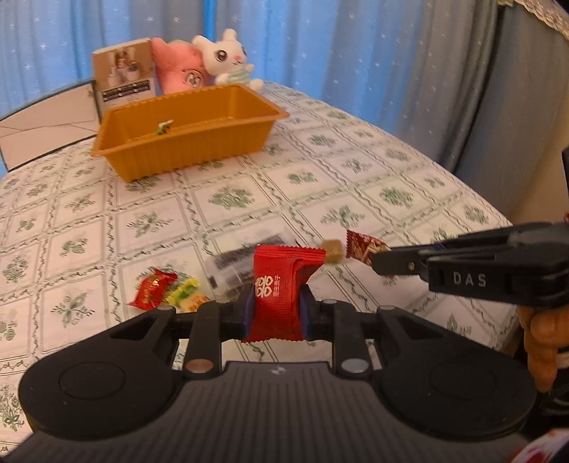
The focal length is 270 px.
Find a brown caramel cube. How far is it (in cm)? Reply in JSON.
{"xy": [334, 249], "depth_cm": 25.0}
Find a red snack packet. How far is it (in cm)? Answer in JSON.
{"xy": [282, 285], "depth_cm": 14.0}
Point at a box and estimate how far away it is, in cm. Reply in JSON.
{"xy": [124, 76], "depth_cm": 43.5}
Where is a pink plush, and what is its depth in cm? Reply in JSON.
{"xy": [177, 69], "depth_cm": 50.1}
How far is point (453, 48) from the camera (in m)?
0.759
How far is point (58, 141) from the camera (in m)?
0.410
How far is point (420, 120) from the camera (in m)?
1.042
